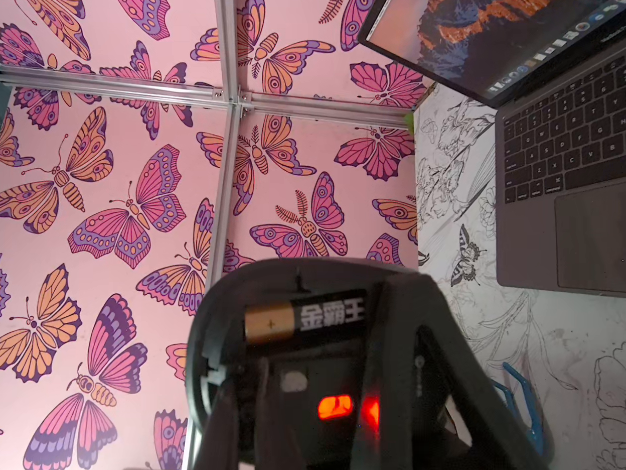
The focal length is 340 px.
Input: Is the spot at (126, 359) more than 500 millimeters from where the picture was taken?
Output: yes
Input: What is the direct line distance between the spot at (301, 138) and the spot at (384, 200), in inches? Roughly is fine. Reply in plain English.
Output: The 3D distance between the spot at (301, 138) and the spot at (384, 200) comes to 9 inches.
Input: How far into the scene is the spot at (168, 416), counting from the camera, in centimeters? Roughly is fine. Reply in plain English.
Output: The estimated depth of the spot at (168, 416) from the camera is 62 centimeters.
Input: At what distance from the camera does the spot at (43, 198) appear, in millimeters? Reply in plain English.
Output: From the lens, the spot at (43, 198) is about 638 millimeters away.
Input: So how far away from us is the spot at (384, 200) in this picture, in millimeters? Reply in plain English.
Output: The depth of the spot at (384, 200) is 781 millimeters.
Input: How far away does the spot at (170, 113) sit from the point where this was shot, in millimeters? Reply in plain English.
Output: The spot at (170, 113) lies at roughly 719 millimeters from the camera.
